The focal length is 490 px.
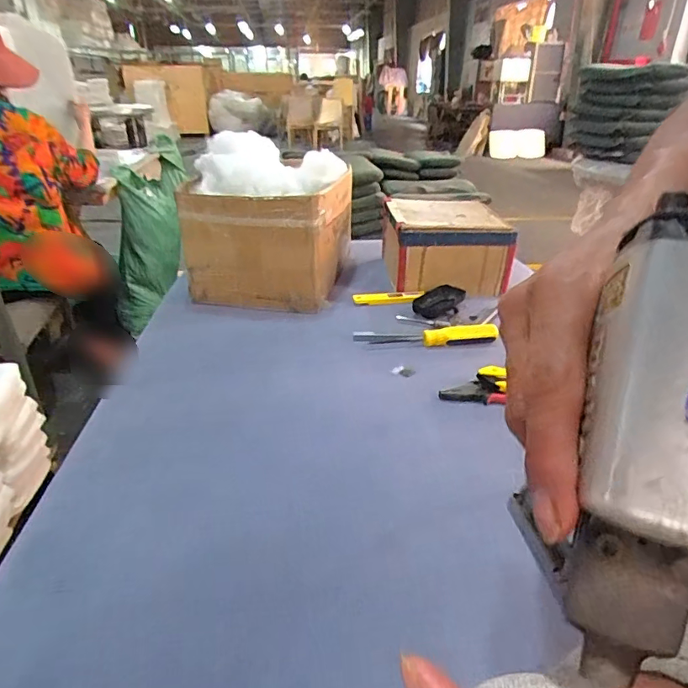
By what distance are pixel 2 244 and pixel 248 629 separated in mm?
1624

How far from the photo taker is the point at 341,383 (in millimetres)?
650

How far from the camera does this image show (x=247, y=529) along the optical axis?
442 millimetres

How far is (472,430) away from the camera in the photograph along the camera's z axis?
579 mm

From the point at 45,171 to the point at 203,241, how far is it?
1.129m

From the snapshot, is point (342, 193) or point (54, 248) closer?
point (342, 193)

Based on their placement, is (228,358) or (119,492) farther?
(228,358)

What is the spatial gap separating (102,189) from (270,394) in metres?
1.777

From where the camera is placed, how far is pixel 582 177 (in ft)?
7.679

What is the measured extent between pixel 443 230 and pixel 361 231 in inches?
53.95

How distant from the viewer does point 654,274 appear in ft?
0.450

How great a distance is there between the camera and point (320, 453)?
53.8cm

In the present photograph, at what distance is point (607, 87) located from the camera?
2.085 metres

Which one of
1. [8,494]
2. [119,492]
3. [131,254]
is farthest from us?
[131,254]

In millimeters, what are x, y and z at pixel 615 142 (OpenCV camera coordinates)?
(1167, -867, 2129)

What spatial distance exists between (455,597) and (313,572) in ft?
0.376

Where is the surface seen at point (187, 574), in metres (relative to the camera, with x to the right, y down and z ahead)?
(-0.126, 0.187, 0.400)

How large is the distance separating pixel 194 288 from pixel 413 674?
2.682 feet

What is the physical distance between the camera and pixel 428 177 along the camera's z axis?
2.566 m

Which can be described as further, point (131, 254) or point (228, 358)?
point (131, 254)

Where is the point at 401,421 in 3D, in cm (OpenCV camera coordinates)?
(6.9, 9.4, 59.5)

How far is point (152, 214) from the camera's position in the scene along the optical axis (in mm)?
2224

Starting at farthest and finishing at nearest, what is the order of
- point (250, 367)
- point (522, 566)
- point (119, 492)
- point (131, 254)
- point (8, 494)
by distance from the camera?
point (131, 254) > point (8, 494) > point (250, 367) > point (119, 492) > point (522, 566)
